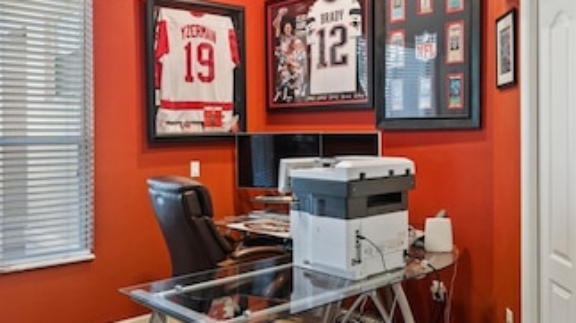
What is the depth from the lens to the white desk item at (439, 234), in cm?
293.9
